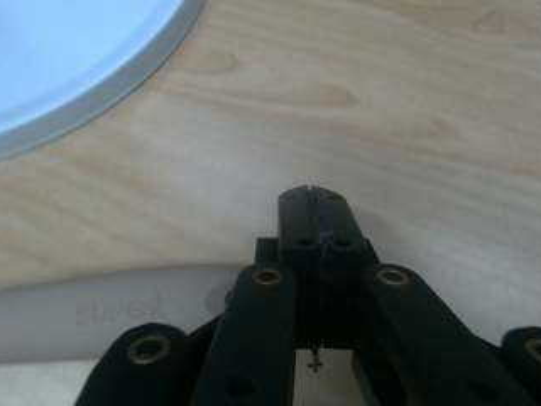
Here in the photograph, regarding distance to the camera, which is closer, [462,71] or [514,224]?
[514,224]

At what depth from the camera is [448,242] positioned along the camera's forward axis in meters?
0.115

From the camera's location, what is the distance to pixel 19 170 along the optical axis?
0.138 m

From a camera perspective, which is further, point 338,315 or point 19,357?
point 19,357

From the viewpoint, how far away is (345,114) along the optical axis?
137 millimetres

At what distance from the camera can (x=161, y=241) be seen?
0.122 m

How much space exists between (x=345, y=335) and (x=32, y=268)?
0.343 ft

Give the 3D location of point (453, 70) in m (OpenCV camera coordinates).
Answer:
(0.071, -0.052, 0.142)

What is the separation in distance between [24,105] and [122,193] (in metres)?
0.051

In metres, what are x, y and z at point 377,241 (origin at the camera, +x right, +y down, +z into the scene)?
(0.034, 0.012, 0.117)

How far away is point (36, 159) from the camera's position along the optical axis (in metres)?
0.139

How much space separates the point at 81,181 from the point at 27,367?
62 millimetres

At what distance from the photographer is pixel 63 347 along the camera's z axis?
11.1 cm

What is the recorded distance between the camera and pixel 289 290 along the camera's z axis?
0.227 feet

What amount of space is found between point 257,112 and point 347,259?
0.082m

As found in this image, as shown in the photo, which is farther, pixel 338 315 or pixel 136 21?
pixel 136 21

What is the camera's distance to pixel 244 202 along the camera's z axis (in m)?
0.126

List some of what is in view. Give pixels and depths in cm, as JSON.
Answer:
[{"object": "handle", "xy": [83, 318], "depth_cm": 11.4}]
